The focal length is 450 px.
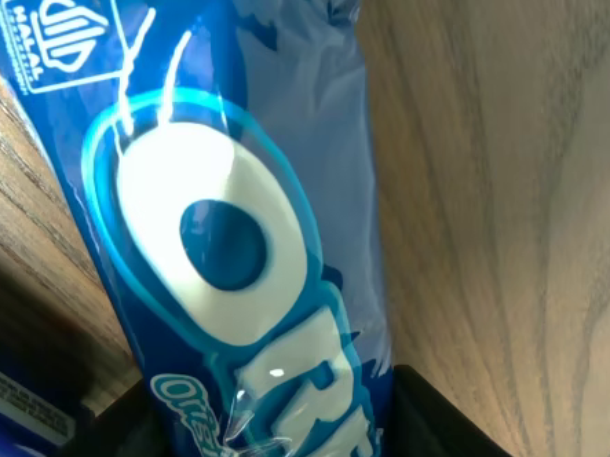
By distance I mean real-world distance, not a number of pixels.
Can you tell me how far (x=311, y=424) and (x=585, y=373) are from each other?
16.1cm

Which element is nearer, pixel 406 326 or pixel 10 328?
pixel 10 328

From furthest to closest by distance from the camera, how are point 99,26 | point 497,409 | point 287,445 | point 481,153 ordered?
1. point 497,409
2. point 481,153
3. point 287,445
4. point 99,26

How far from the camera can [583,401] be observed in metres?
0.192

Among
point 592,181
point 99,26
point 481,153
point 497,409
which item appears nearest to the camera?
point 99,26

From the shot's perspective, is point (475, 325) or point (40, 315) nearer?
point (40, 315)

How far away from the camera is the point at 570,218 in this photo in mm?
141

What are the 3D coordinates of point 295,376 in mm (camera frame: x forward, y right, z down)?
(67, -2, 22)

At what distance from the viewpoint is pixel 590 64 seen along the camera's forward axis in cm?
11.9

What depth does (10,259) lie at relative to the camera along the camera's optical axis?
0.081 m

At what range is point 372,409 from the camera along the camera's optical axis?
2.98 inches

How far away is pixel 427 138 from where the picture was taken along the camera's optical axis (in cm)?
10.8

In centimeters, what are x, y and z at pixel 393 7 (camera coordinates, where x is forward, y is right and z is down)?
(9.2, 1.8, -4.5)

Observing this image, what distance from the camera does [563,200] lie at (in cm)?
13.6

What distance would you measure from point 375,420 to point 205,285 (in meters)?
0.040

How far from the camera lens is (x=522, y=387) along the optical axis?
169 mm

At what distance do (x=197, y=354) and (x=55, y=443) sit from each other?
0.038 m

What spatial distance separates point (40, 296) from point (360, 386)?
64 mm

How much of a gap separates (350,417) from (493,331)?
9.3 centimetres

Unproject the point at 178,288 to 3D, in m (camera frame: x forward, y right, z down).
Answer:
(0.060, -0.017, 0.008)

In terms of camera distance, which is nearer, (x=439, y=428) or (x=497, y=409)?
(x=439, y=428)

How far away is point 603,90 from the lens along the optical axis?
0.125 metres

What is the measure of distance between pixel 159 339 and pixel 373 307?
0.108ft
